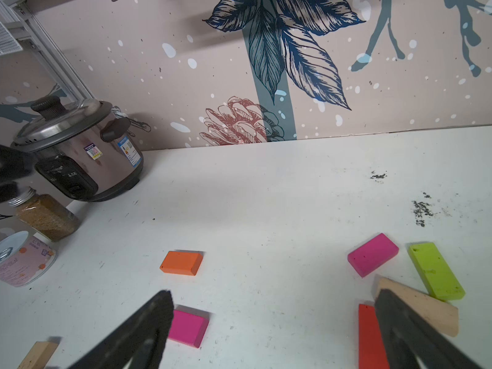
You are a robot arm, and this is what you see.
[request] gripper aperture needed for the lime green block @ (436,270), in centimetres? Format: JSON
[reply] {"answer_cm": 4}
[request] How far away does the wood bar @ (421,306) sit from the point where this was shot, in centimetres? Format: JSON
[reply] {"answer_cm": 22}
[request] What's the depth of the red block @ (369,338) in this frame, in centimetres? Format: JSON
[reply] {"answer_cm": 21}
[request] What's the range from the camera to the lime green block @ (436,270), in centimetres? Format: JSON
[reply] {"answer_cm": 24}
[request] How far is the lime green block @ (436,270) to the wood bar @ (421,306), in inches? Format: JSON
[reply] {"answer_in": 2}
